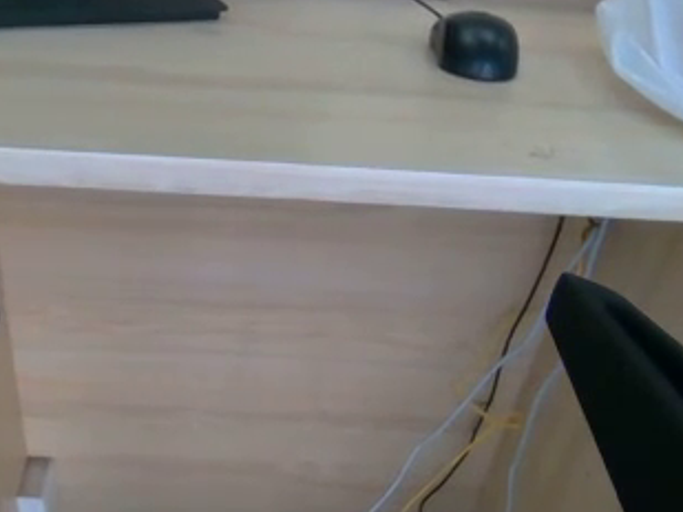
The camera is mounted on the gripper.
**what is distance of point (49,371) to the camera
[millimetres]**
986 mm.

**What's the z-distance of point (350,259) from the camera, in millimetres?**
961 mm.

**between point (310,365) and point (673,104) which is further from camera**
Point (310,365).

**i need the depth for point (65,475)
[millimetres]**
1110 mm.

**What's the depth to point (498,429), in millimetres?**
1161 mm.

